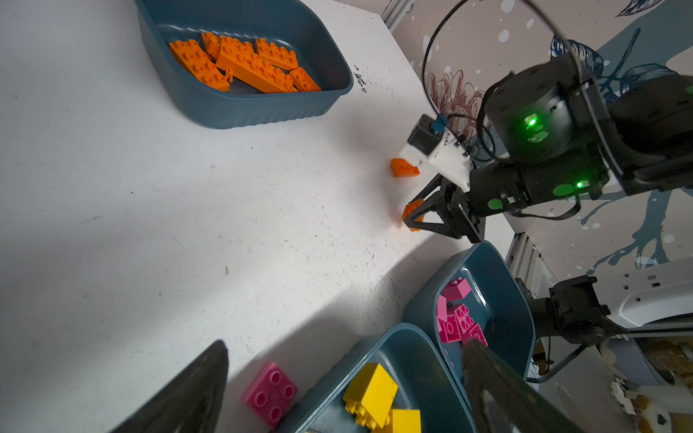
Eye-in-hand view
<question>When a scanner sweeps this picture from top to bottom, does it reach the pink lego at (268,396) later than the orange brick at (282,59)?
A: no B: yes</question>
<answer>B</answer>
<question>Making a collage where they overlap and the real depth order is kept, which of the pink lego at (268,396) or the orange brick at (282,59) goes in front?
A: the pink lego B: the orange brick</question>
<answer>A</answer>
